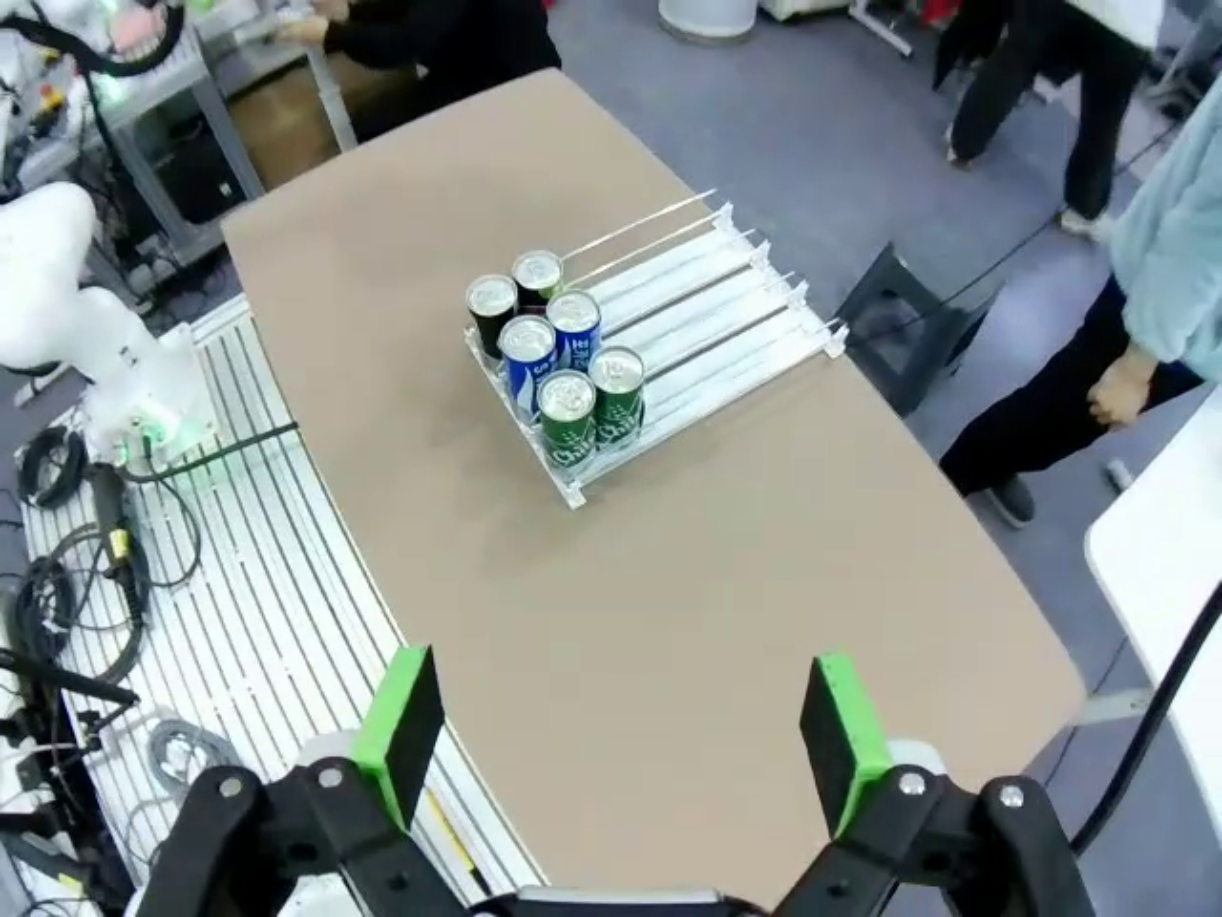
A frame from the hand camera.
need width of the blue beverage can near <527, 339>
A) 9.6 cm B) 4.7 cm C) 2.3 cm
B
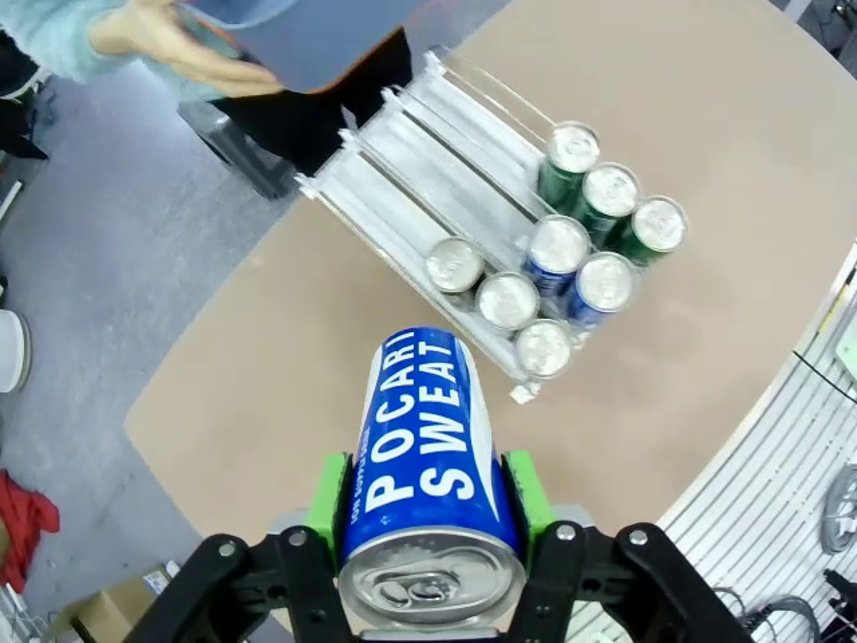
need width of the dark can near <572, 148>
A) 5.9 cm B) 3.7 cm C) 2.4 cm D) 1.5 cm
B
